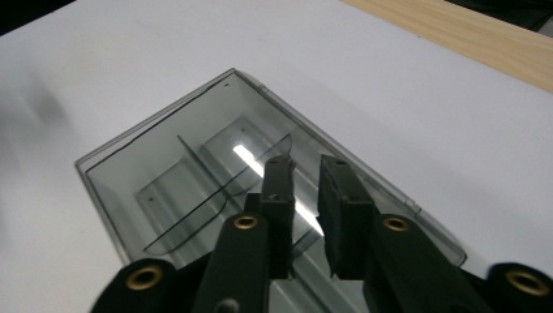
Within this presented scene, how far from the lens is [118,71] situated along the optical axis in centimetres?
29.9

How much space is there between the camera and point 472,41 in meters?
0.30

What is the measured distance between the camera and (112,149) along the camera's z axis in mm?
243

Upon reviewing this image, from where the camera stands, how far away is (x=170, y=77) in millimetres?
279

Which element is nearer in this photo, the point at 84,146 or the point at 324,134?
the point at 324,134

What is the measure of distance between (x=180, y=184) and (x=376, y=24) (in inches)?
9.88

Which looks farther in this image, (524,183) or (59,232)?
(59,232)

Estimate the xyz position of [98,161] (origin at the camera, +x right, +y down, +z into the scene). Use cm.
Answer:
(-15.1, 0.3, 23.9)

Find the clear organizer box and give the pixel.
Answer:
(197, 176)

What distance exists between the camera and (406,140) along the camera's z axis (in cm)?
21.3

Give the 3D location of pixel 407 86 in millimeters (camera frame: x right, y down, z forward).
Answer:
(114, -61, 242)

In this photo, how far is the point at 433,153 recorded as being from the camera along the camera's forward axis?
0.20 metres

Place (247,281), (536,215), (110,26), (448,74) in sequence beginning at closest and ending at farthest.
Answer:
(247,281) → (536,215) → (448,74) → (110,26)

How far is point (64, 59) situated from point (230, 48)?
0.668 feet

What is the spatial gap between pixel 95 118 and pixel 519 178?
34.4 centimetres

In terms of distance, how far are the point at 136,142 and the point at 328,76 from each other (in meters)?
0.18

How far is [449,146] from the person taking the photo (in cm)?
20.4

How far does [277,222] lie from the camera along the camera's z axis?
7.5 centimetres
